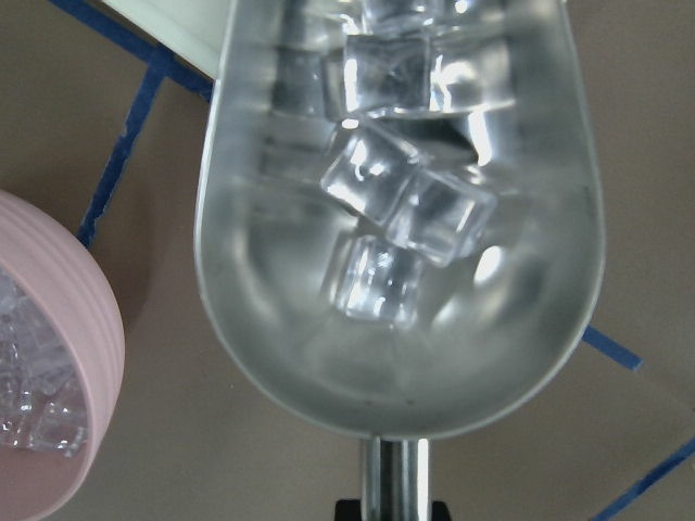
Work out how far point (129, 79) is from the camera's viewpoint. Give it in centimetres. 26.5
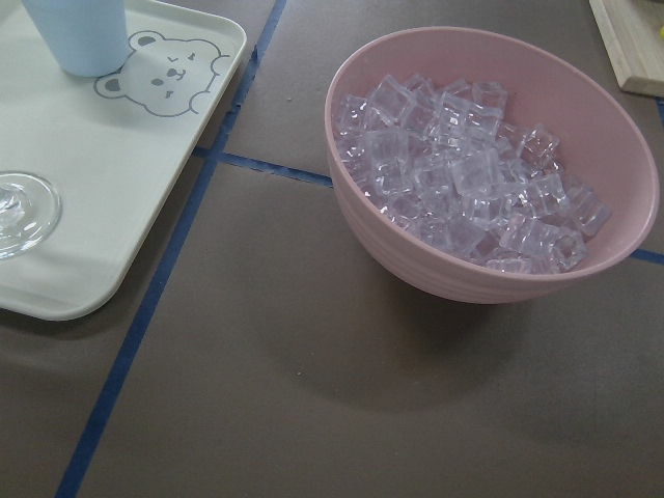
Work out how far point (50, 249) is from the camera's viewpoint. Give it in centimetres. 30.9
